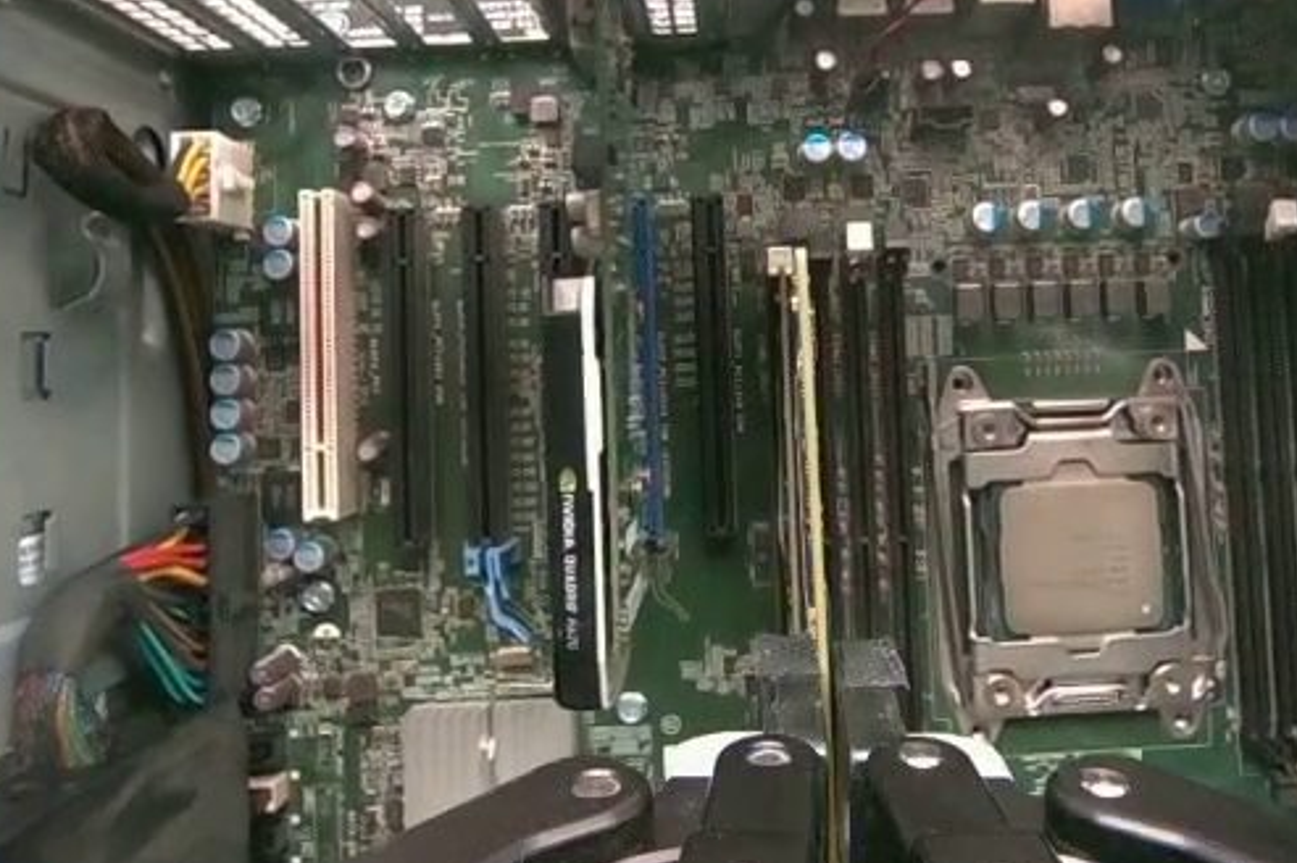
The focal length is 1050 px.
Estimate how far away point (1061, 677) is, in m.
0.277
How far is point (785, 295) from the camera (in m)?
0.269
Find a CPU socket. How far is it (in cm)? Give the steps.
Location: (1082, 593)
Edge pixels: (1075, 400), (1083, 711)
Apparent span = √((1083 - 1075)² + (711 - 400)²) = 311 px
Real span ≈ 8.3 cm
Depth = focal length · real span / apparent span = 1050 · 8.3 / 311 = 28.0 cm
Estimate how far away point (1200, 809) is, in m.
0.102
